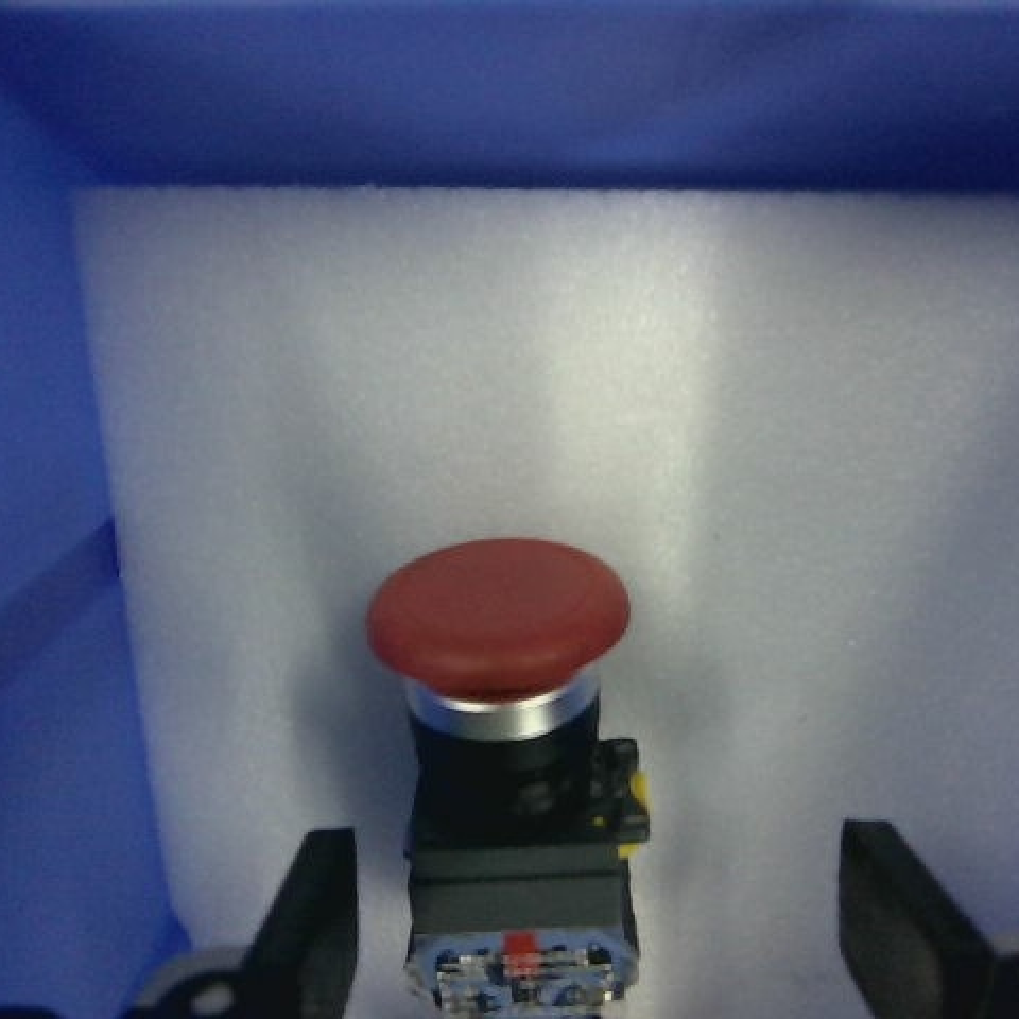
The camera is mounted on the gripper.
**Question:** I'm about to grab the red-capped button near <487, 620>. How wide is it, in cm?
**Answer:** Maybe 3.9 cm.

**Question:** How far off is the red-capped button near <487, 620> from whoever took this picture, in cm?
**Answer:** It's about 14.3 cm away.

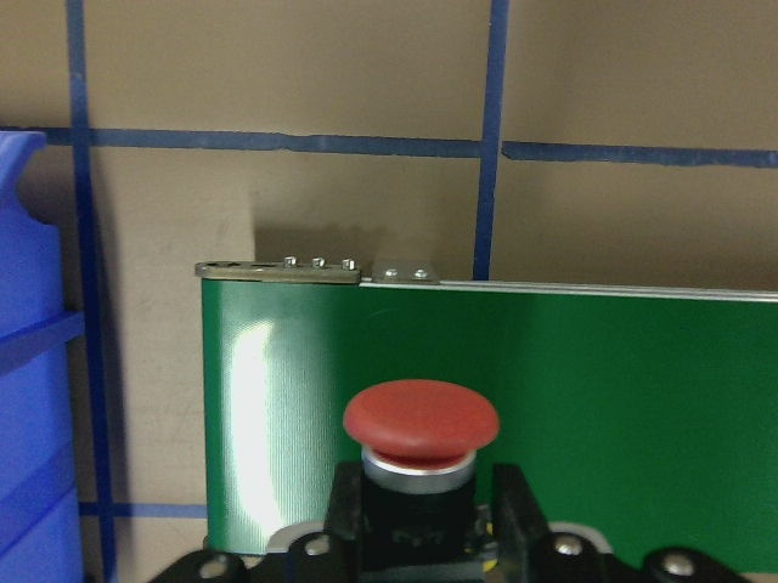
**Question:** How far off is the red-capped button near <426, 422> from whoever took this picture, in cm?
**Answer:** It's about 13.7 cm away.

